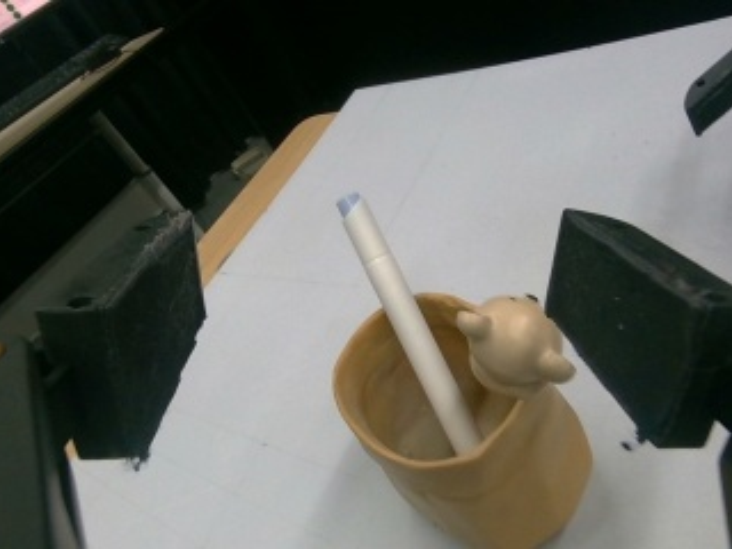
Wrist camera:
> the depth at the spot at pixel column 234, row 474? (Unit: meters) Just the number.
0.277
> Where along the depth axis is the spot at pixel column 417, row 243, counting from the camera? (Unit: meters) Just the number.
0.349
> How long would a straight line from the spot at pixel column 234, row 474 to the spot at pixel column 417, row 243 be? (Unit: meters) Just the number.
0.188
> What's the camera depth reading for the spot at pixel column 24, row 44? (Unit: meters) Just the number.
1.530
